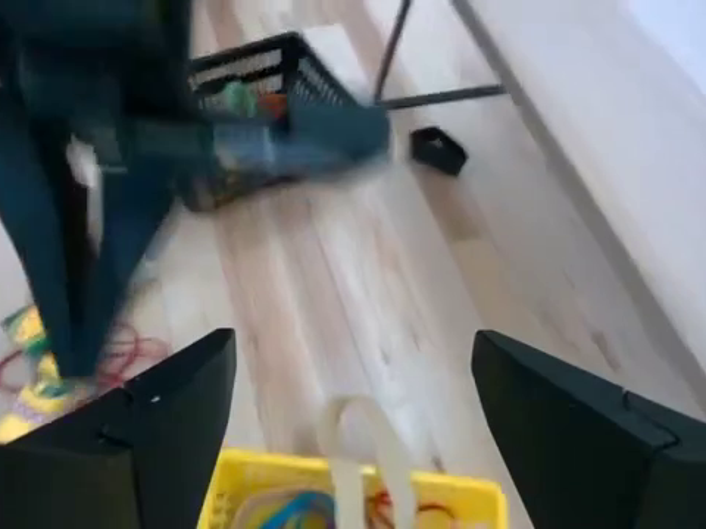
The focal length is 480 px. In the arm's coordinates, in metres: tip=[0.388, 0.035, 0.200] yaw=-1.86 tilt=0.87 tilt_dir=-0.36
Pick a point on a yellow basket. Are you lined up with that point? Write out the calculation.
Yellow basket: at (253, 472)
Going straight down, the gripper lands at: (296, 463)
Gap right in the picture ≈ -0.025 m
Gap up in the picture ≈ -0.010 m
Picture right, in the arm's axes = (cos(yaw), sin(yaw)) = (cos(-1.86), sin(-1.86)) = (-0.285, -0.958)
Picture up, in the arm's axes = (-sin(yaw), cos(yaw)) = (0.958, -0.285)
Move = gap right × picture right + gap up × picture up = -0.025 × (-0.285, -0.958) + (-0.010) × (0.958, -0.285) = (-0.002, 0.027) m
Target = tip + move = (0.388, 0.035) + (-0.002, 0.027) = (0.386, 0.062) m
Length of the move = √((-0.002)² + 0.027²) = 0.027 m
Lined up (within 0.02 m)? 0.027 ≥ 0.02, so no
